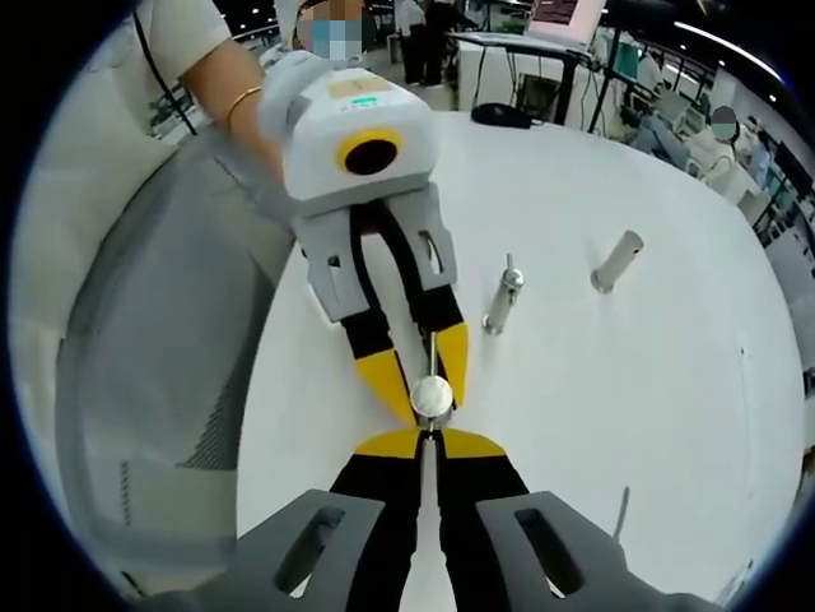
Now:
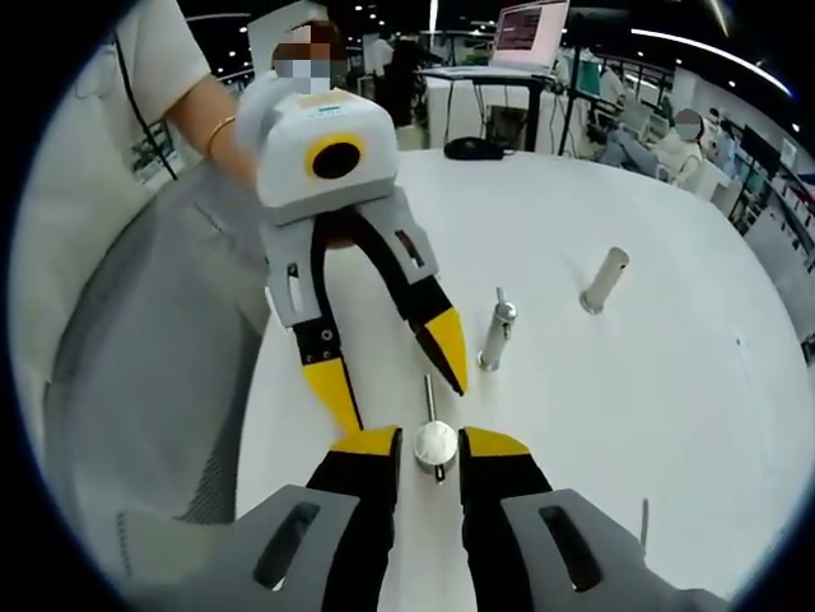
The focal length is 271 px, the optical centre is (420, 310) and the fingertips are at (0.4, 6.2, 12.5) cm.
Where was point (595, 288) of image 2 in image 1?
[606, 268]
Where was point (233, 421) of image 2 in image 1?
[243, 367]
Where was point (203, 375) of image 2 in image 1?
[215, 324]
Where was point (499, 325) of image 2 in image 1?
[506, 291]
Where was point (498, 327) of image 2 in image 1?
[504, 292]
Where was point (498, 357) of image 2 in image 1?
[503, 322]
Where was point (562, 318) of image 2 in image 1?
[570, 292]
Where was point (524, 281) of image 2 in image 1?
[536, 251]
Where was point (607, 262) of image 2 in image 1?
[621, 244]
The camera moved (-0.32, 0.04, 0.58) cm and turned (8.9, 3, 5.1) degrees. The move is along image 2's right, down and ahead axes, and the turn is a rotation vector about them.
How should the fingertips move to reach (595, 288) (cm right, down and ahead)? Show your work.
Match in image 1: (606, 268)
Lens distortion: too large to triangulate
Depth ≈ 20.3 cm
Right of the camera ≈ 15.4 cm
Down from the camera ≈ -1.9 cm
From the fingertips = (right, down, depth) - fingertips = (15.4, -1.9, 20.3) - (0.4, 6.2, 12.5) = (15.0, -8.1, 7.8) cm
Between the fingers? no
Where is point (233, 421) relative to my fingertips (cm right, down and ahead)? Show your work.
Match in image 1: (243, 367)
Lens distortion: too large to triangulate
Depth ≈ 21.4 cm
Right of the camera ≈ -19.4 cm
Down from the camera ≈ 11.5 cm
From the fingertips = (right, down, depth) - fingertips = (-19.4, 11.5, 21.4) - (0.4, 6.2, 12.5) = (-19.8, 5.3, 8.9) cm
Between the fingers? no
